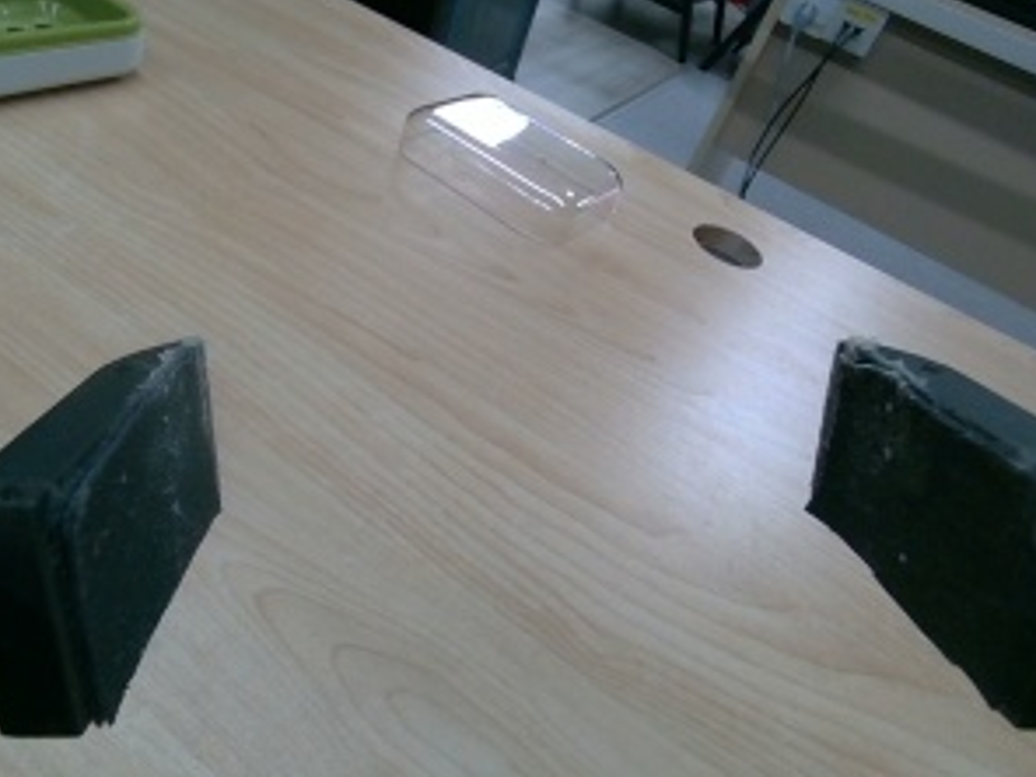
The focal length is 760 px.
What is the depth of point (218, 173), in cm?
40.5
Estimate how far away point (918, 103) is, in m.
1.26
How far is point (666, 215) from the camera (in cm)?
50.7
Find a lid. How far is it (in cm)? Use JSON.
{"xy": [516, 155], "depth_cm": 46.6}
